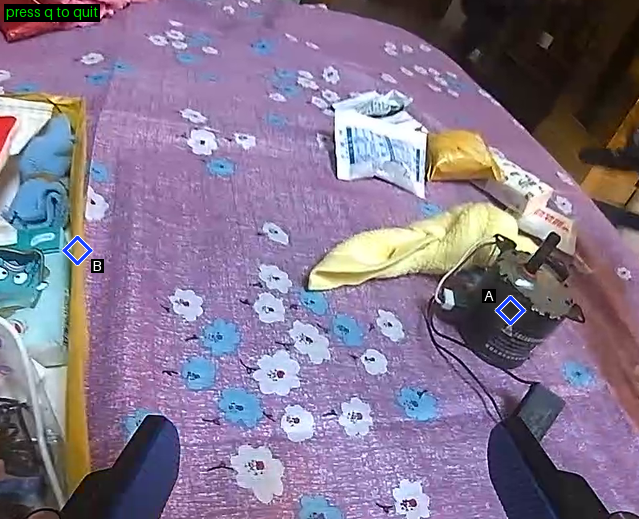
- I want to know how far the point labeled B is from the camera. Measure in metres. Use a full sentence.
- The point labeled B appears at a camera distance of 0.194 m.
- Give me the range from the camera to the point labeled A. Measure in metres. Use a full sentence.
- The z-distance from the camera to the point labeled A is 0.274 m.
